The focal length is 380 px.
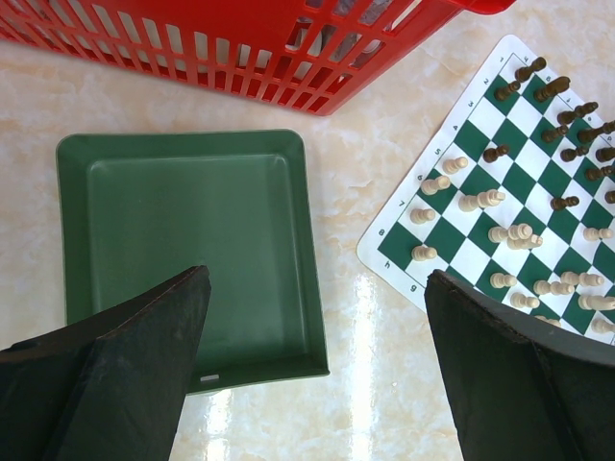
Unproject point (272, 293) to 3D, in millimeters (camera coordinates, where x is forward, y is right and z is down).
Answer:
(348, -37, 58)

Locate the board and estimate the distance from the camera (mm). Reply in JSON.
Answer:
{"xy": [384, 254], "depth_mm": 378}

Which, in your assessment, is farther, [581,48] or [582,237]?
[581,48]

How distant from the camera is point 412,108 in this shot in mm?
403

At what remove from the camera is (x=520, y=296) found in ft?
1.328

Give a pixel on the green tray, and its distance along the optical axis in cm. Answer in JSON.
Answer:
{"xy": [183, 221], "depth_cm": 33.6}

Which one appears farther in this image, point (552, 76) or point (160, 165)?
point (552, 76)

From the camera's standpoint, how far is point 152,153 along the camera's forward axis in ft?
1.061

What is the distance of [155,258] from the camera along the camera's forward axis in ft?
1.074

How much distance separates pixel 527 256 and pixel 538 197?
72 millimetres

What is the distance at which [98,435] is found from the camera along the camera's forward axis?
0.077m

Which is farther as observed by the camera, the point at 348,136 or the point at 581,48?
the point at 581,48

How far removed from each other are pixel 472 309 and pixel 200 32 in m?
0.240

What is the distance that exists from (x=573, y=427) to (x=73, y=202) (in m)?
0.324

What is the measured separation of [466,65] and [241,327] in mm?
376

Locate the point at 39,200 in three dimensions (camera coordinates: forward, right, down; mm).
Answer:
(312, -229, -26)

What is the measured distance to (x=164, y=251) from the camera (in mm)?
330

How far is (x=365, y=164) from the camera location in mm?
384

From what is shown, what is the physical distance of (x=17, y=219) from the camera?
12.08 inches
